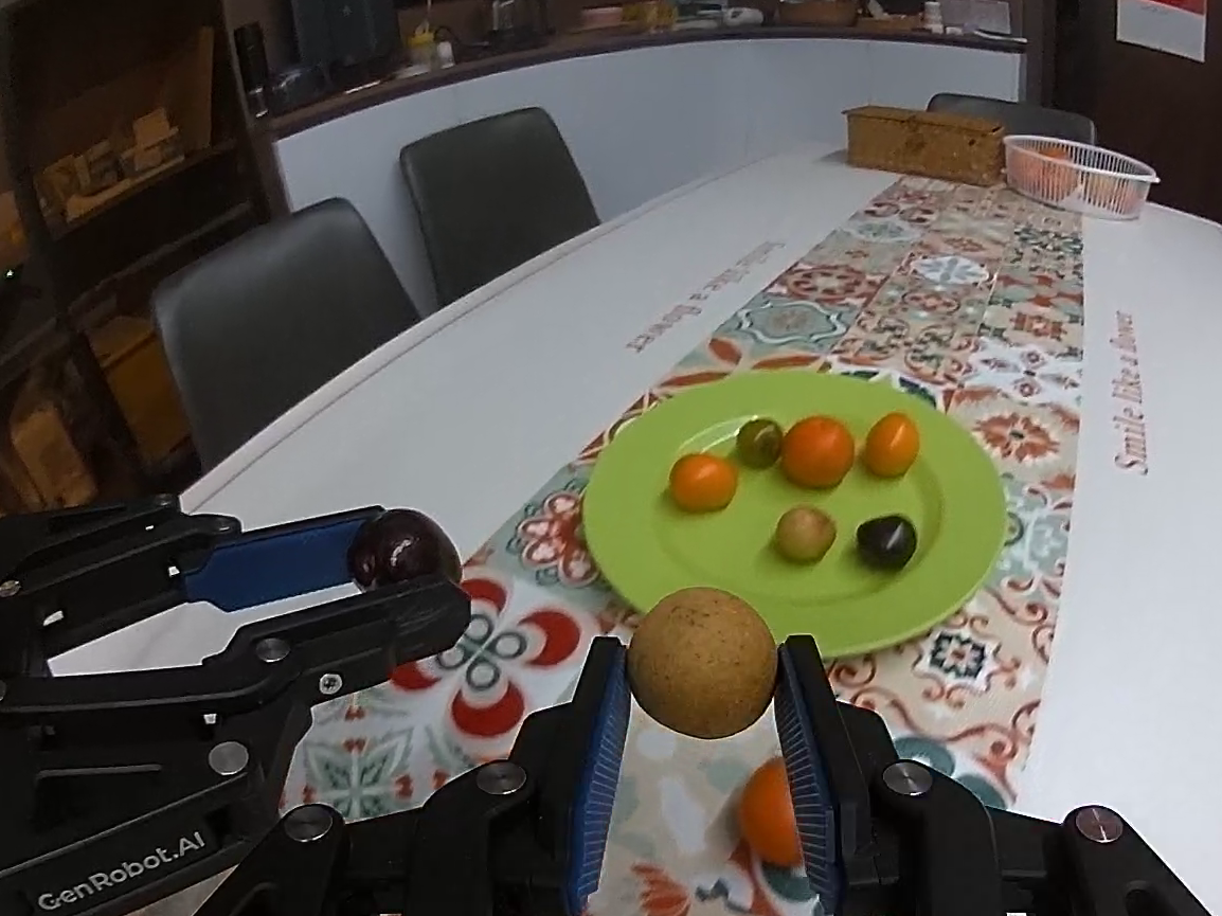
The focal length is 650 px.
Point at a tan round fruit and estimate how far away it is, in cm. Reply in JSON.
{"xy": [704, 675], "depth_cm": 10.5}
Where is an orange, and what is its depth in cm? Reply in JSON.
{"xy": [768, 810], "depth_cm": 19.3}
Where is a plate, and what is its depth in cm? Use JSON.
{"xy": [958, 577], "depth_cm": 27.6}
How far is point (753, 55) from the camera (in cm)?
178.0
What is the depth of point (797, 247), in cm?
66.7
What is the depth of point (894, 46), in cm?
156.8
